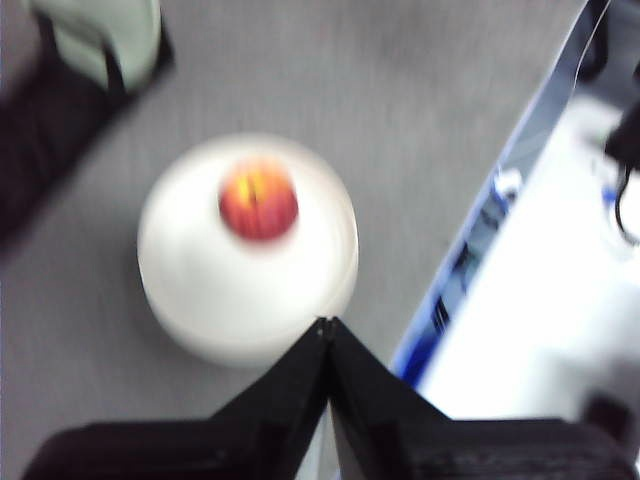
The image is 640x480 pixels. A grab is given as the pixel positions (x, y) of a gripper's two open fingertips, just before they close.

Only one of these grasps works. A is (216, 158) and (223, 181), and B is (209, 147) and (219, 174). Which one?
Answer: B

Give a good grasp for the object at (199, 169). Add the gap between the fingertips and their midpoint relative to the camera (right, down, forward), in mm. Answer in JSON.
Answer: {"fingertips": [[205, 142], [224, 179]], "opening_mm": 50, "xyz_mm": [-117, -84, 474]}

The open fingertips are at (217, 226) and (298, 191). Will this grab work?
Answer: Yes

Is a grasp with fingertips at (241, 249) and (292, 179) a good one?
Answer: Yes

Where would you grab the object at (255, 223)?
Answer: [[213, 218], [305, 203]]

